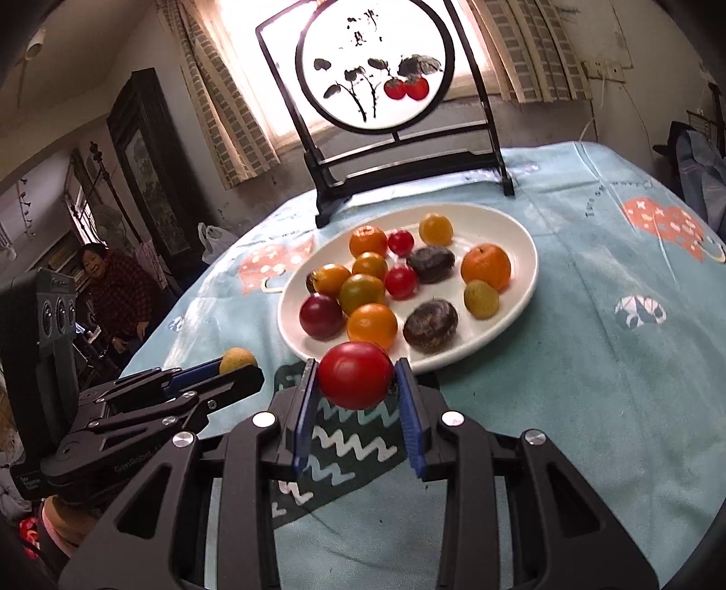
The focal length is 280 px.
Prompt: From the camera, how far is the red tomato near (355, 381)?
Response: 10.5 cm

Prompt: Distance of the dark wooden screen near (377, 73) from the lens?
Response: 36.5 cm

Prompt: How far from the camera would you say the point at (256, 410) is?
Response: 22.3 cm

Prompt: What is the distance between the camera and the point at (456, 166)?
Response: 43.2 cm

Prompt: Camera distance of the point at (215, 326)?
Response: 36.2 cm

